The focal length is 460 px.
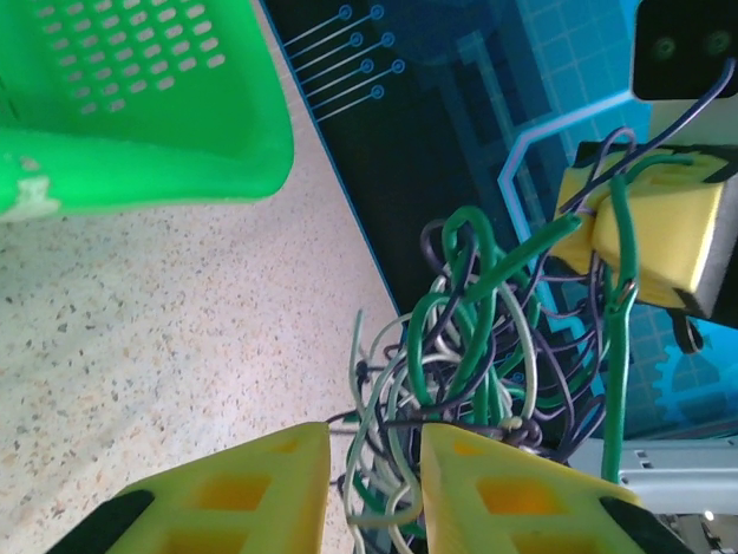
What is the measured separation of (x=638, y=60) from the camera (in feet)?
0.62

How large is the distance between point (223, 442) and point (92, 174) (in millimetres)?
186

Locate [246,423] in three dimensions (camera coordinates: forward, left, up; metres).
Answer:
(0.259, 0.069, -0.083)

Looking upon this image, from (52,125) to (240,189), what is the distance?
115 millimetres

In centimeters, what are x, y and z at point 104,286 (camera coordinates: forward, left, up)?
(20.1, 11.7, -0.4)

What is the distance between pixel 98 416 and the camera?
6.95 inches

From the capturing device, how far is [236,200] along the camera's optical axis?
0.14 meters

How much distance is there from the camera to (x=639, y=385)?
2.261 ft

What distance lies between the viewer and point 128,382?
195 millimetres

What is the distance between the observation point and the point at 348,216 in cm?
60.6

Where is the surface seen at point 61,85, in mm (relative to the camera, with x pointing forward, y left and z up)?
(198, 133, 83)

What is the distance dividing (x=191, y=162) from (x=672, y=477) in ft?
1.45

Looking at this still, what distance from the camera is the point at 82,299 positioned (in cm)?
18.8

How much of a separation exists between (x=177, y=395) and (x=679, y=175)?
0.23 m

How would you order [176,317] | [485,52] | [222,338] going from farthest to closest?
1. [485,52]
2. [222,338]
3. [176,317]

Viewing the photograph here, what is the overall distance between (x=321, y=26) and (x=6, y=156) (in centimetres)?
64.1

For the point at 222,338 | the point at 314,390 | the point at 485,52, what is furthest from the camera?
the point at 485,52

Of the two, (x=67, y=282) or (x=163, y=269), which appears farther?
(x=163, y=269)

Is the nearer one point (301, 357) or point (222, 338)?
point (222, 338)

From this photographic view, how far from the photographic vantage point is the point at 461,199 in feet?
2.16

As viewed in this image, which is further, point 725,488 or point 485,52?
point 485,52

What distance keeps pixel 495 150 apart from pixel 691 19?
1.534ft

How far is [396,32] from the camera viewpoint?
609mm
